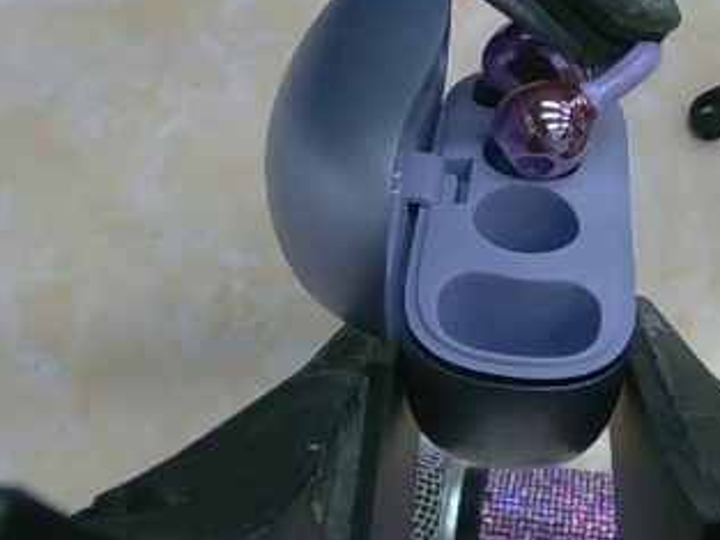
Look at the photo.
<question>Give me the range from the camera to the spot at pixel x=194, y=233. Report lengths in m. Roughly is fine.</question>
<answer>0.42</answer>
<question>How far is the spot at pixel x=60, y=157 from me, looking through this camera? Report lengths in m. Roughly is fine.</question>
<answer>0.45</answer>
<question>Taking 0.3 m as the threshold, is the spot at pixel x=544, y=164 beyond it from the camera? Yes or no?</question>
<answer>No</answer>
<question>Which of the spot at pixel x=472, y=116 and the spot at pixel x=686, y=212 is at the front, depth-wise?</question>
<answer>spot at pixel x=472, y=116</answer>
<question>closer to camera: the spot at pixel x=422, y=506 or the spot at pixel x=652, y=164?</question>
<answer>spot at pixel x=422, y=506</answer>
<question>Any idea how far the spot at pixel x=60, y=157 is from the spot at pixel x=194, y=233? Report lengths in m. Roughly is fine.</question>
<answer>0.08</answer>
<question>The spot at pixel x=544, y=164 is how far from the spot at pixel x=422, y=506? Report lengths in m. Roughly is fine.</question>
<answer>0.19</answer>
